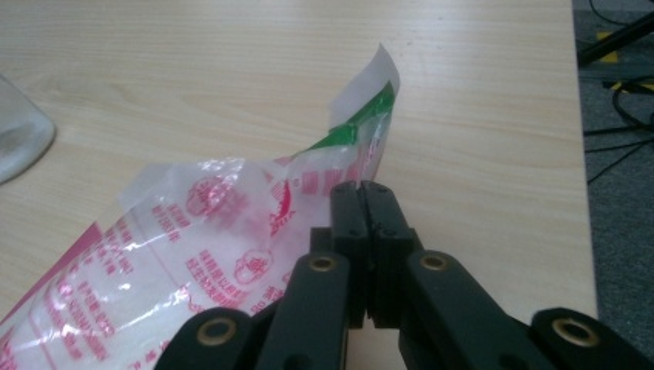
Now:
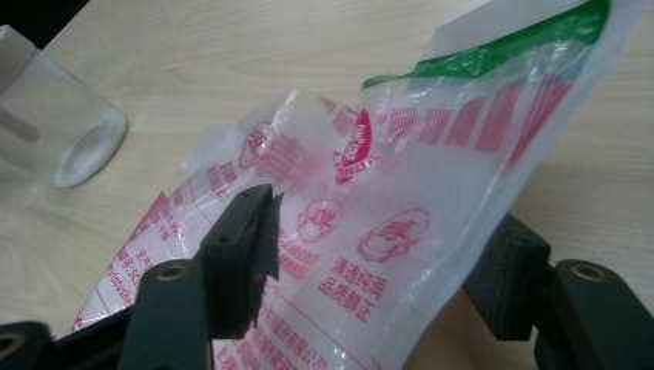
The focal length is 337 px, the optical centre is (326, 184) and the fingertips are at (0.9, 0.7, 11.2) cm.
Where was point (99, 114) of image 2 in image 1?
[21, 116]
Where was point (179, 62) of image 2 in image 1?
[124, 79]
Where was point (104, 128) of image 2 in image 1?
[25, 132]
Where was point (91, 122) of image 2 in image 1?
[10, 122]
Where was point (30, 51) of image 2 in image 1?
out of view
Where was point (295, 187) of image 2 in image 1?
[237, 237]
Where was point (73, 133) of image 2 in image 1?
out of view
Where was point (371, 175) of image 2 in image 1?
[290, 227]
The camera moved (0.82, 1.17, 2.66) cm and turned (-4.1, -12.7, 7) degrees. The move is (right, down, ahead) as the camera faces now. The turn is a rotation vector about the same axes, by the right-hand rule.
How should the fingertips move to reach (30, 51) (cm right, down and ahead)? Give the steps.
Same point in image 1: out of view, so can't triangulate
Depth: about 22.3 cm
Right of the camera: about -19.8 cm
Down from the camera: about -8.9 cm
From the fingertips = (right, down, depth) - fingertips = (-19.8, -8.9, 22.3) - (0.9, 0.7, 11.2) = (-20.7, -9.6, 11.1) cm
Is that point where the fingertips would close? no
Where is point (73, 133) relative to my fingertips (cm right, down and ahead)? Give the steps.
Same point in image 1: out of view, so can't triangulate
Depth: about 24.1 cm
Right of the camera: about -18.3 cm
Down from the camera: about -3.7 cm
From the fingertips = (right, down, depth) - fingertips = (-18.3, -3.7, 24.1) - (0.9, 0.7, 11.2) = (-19.2, -4.4, 12.9) cm
Is that point where the fingertips would close? no
